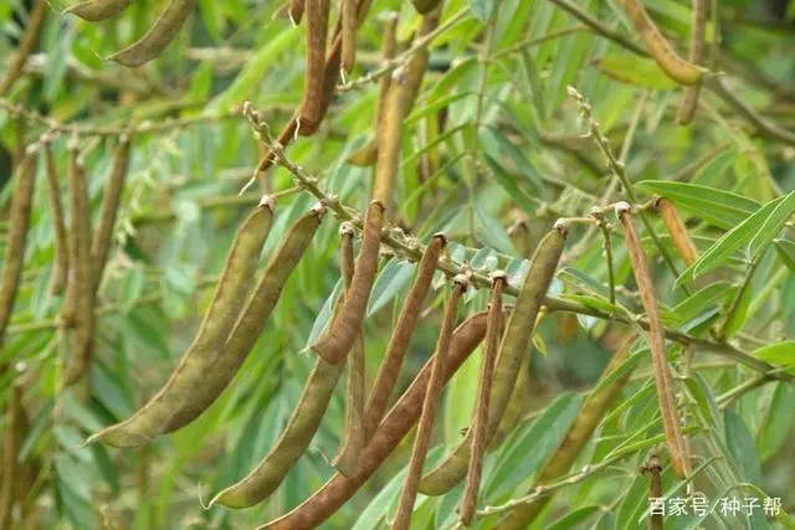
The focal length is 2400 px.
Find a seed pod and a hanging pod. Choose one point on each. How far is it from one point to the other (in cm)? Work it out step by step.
Seed pod: pixel (655, 344), depth ≈ 76.2 cm
Hanging pod: pixel (504, 358), depth ≈ 76.8 cm
Difference in the image plane ≈ 4.8 cm
Depth difference = 76.8 − 76.2 = 0.6 cm
Distance = √(difference in the image plane² + depth difference²) = √(4.8² + 0.6²) = 4.8 cm
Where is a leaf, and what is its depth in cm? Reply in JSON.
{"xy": [704, 201], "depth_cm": 88.0}
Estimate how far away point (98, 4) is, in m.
0.828
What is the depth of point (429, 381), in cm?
77.6
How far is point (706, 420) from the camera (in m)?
0.855
